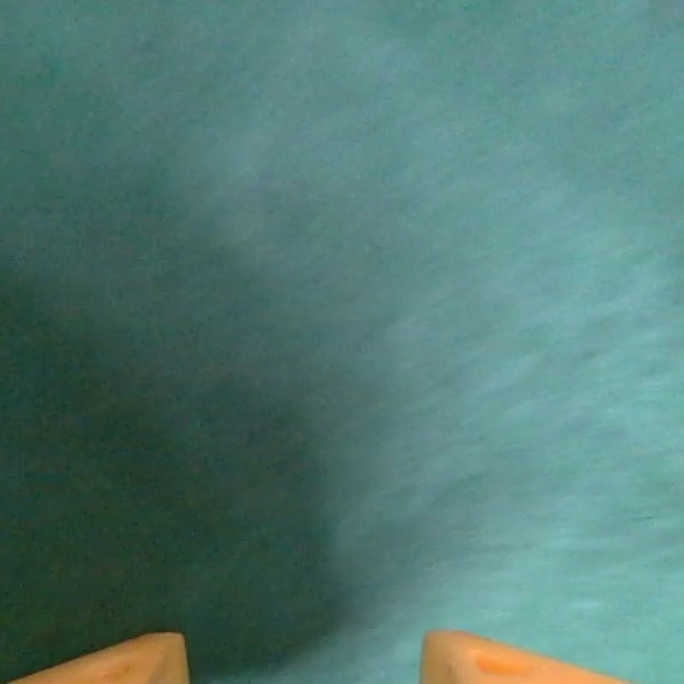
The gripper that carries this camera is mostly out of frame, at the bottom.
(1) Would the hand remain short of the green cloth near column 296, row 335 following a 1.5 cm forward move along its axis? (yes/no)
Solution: Yes.
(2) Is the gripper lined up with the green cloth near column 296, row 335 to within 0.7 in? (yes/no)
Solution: No.
